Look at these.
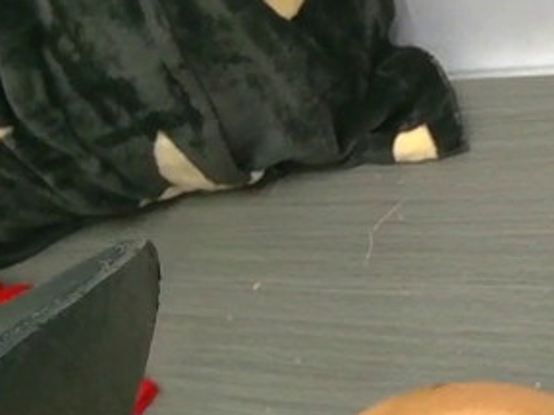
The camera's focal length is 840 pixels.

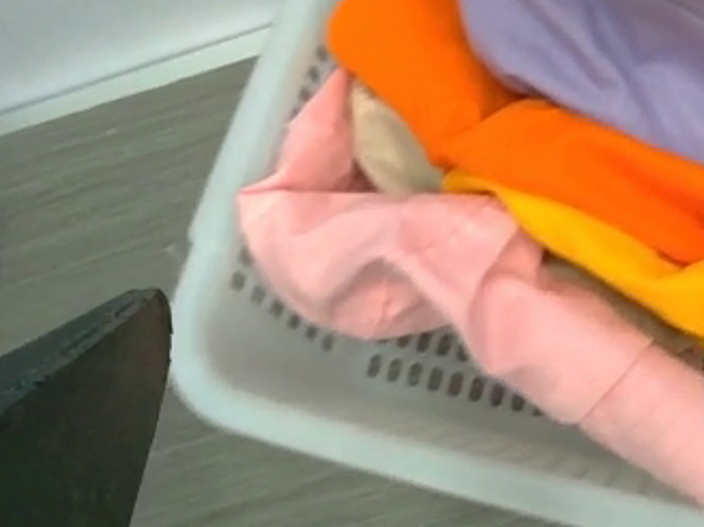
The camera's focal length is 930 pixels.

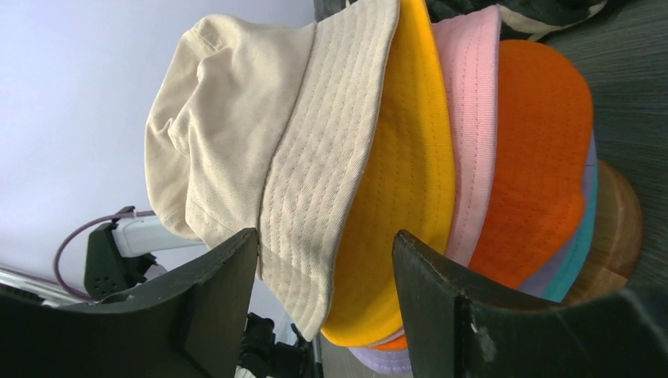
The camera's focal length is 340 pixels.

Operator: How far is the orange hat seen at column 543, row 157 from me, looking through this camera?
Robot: The distance between the lens and the orange hat seen at column 543, row 157 is 168mm.
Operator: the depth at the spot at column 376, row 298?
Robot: Looking through the camera, the spot at column 376, row 298 is about 171mm away.
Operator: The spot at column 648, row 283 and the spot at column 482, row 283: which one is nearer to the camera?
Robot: Looking at the spot at column 648, row 283 and the spot at column 482, row 283, what sits nearer the lens is the spot at column 482, row 283.
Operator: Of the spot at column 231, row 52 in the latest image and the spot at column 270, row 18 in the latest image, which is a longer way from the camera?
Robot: Of the spot at column 231, row 52 in the latest image and the spot at column 270, row 18 in the latest image, the one sitting further away is the spot at column 270, row 18 in the latest image.
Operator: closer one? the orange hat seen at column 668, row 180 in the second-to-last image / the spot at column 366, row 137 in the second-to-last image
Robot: When the orange hat seen at column 668, row 180 in the second-to-last image and the spot at column 366, row 137 in the second-to-last image are compared by distance to the camera, the closer is the orange hat seen at column 668, row 180 in the second-to-last image.
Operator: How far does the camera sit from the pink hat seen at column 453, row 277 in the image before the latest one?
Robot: Relative to the camera, the pink hat seen at column 453, row 277 in the image before the latest one sits at a depth of 288mm.
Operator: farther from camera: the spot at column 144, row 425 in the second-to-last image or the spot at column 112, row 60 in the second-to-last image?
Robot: From the camera's viewpoint, the farther of the spot at column 144, row 425 in the second-to-last image and the spot at column 112, row 60 in the second-to-last image is the spot at column 112, row 60 in the second-to-last image.
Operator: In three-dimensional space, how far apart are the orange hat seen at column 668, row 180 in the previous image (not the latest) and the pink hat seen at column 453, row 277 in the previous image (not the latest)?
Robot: The distance of the orange hat seen at column 668, row 180 in the previous image (not the latest) from the pink hat seen at column 453, row 277 in the previous image (not the latest) is about 75mm.
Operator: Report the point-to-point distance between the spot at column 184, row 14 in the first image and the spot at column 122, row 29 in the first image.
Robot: The direct distance between the spot at column 184, row 14 in the first image and the spot at column 122, row 29 in the first image works out to 39mm.
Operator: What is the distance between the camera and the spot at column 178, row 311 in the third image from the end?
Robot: The spot at column 178, row 311 in the third image from the end has a depth from the camera of 609mm.
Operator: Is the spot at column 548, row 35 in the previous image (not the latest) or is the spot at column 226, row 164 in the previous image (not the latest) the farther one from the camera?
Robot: As for the spot at column 548, row 35 in the previous image (not the latest) and the spot at column 226, row 164 in the previous image (not the latest), the farther away is the spot at column 226, row 164 in the previous image (not the latest).
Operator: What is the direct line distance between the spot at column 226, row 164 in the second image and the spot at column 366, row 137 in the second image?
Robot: A string stretched from the spot at column 226, row 164 in the second image to the spot at column 366, row 137 in the second image would measure 59mm.
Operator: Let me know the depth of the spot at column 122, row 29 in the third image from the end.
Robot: The depth at the spot at column 122, row 29 in the third image from the end is 541mm.
